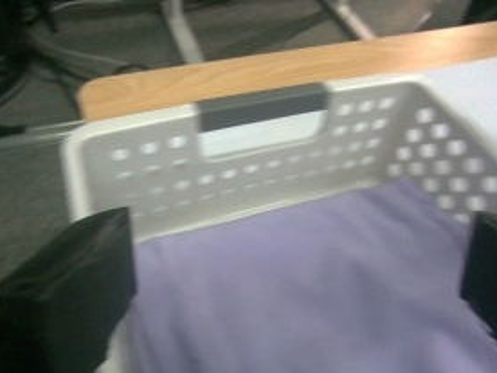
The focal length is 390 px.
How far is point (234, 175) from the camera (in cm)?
23.9
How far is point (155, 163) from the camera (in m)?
0.208
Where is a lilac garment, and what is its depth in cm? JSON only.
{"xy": [308, 330], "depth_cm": 19.9}
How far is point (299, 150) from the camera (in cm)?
24.5
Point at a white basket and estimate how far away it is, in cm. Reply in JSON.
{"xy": [207, 163], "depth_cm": 22.3}
